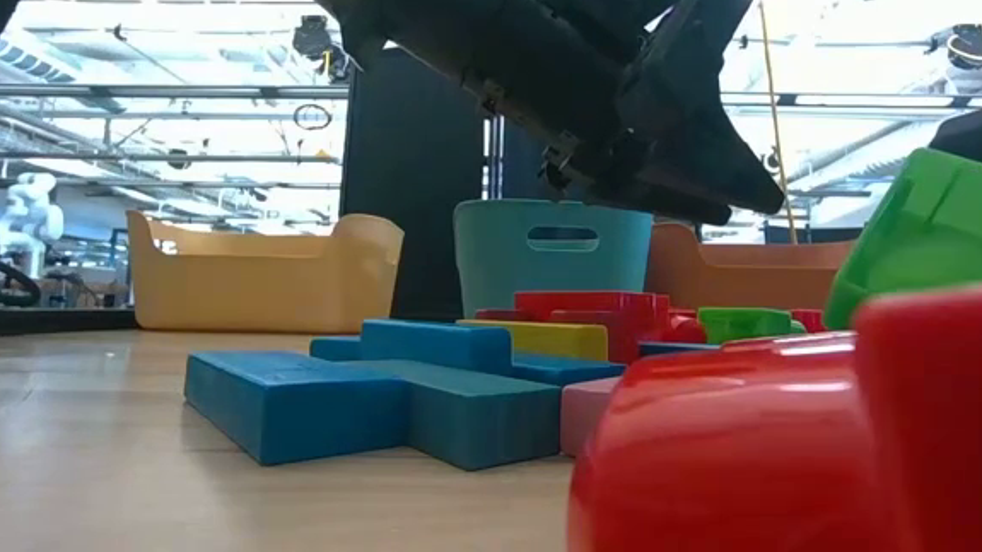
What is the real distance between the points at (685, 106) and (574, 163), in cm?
12.2
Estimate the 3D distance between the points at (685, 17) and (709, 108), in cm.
6.6
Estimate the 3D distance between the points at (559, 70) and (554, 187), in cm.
9.0
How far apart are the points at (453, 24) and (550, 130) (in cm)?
6.4
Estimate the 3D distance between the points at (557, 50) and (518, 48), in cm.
1.7
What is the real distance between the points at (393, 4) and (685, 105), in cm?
14.3
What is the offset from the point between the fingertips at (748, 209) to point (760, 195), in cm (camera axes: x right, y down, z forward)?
-0.6, -0.5, -2.7
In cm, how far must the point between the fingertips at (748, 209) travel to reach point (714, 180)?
5.0
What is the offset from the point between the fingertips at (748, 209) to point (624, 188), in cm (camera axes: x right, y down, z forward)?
-6.0, -1.2, 1.8
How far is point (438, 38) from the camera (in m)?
0.25
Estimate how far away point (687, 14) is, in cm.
18.7
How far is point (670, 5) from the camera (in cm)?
18.9
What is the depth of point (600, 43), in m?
0.26
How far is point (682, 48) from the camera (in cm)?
18.5
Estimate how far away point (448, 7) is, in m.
0.25
